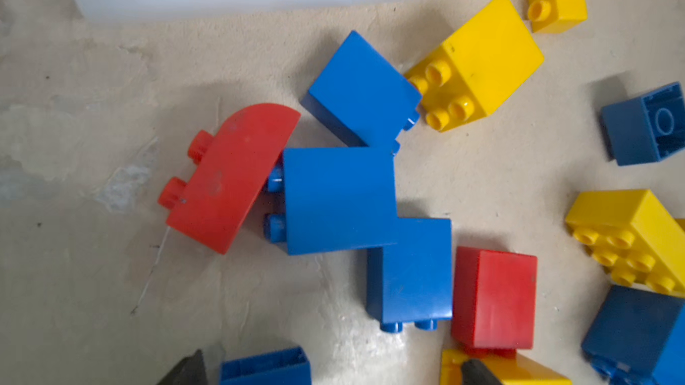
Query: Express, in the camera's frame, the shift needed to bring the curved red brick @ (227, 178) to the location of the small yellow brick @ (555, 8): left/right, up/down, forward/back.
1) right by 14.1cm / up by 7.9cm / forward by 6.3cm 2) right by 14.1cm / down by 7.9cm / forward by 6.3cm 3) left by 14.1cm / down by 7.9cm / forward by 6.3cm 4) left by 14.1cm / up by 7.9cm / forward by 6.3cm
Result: 1)
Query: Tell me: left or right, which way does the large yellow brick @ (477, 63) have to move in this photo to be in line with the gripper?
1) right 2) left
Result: 2)
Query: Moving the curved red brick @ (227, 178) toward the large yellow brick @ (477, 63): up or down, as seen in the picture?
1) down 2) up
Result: 2)
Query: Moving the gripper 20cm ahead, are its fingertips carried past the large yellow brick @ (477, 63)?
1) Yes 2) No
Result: 1)
